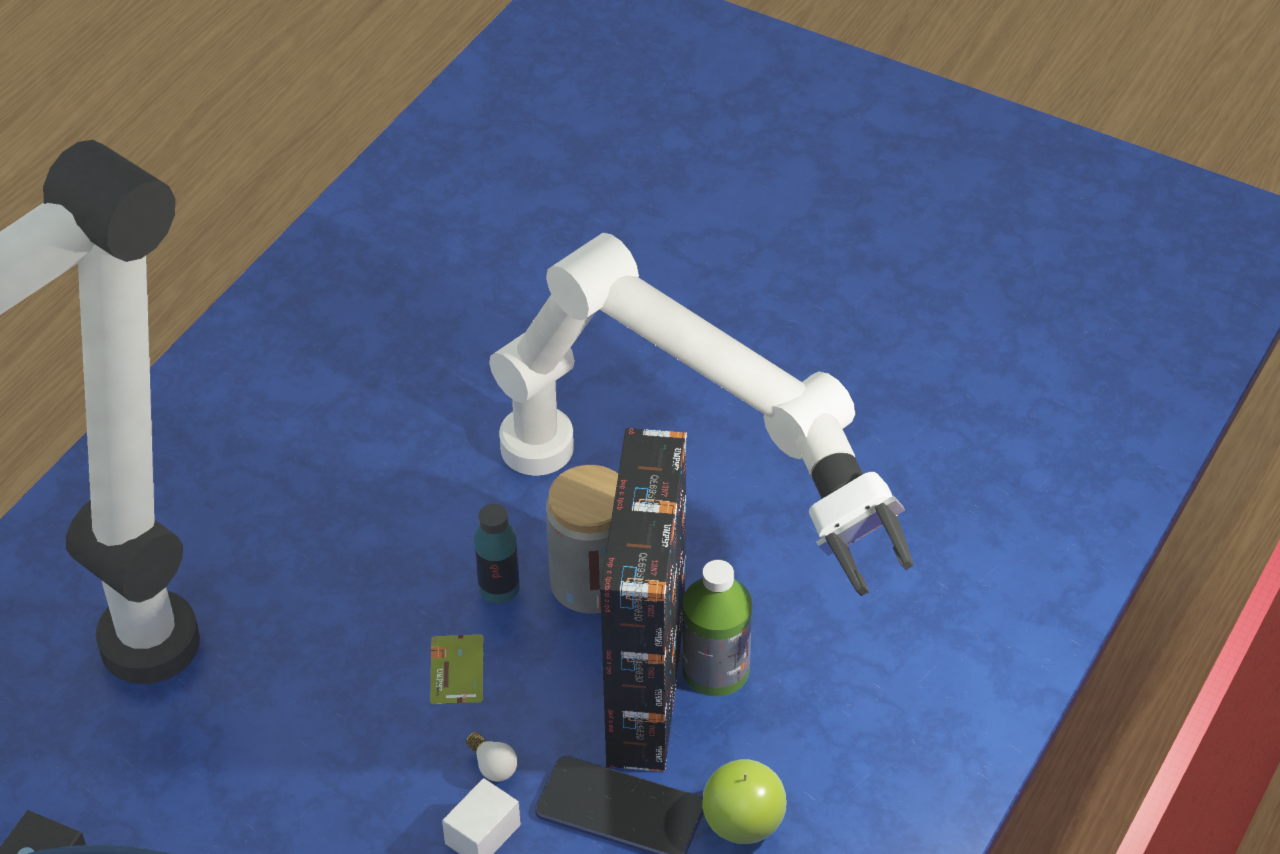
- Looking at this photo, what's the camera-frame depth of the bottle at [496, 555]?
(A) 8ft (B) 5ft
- (A)
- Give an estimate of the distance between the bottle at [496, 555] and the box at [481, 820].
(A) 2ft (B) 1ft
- (B)
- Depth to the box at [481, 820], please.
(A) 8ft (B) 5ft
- (A)
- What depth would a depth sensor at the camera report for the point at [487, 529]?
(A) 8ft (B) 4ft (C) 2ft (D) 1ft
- (A)
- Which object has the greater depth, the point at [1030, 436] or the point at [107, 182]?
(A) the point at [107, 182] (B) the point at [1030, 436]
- (B)
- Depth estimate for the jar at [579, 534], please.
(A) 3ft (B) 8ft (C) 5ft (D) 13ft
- (B)
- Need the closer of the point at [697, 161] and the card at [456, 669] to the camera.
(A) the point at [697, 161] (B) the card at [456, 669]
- (B)
